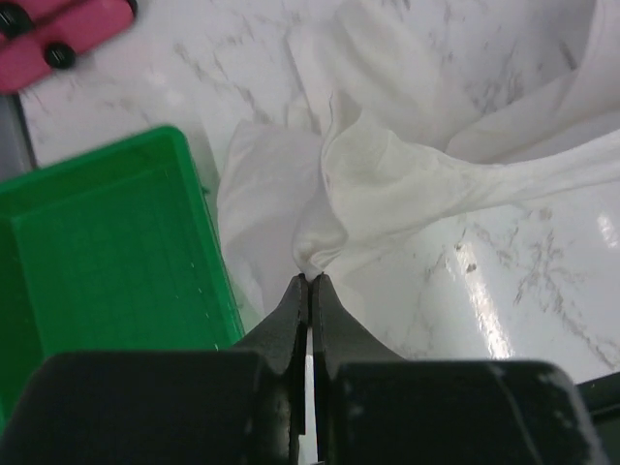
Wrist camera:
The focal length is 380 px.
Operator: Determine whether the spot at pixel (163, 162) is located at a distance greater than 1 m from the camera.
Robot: nope
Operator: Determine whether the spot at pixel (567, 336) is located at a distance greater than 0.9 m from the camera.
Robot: nope
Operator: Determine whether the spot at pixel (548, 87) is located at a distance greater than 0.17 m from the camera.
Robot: yep
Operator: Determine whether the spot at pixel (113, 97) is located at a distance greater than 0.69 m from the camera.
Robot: nope
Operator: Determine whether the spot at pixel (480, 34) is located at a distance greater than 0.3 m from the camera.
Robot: yep
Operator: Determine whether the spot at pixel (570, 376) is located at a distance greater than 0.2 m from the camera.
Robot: yep
